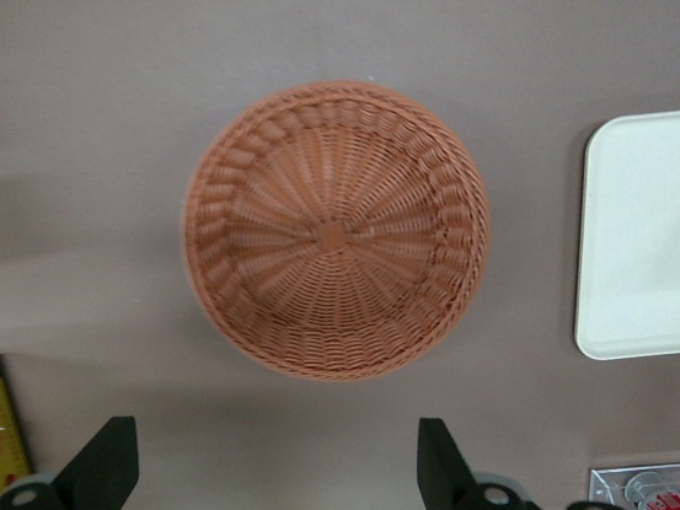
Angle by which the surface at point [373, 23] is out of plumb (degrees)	90
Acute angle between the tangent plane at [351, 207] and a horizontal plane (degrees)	1
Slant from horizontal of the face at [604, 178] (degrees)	2
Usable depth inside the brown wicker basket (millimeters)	48
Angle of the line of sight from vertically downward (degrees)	15
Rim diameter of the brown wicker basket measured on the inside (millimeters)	273
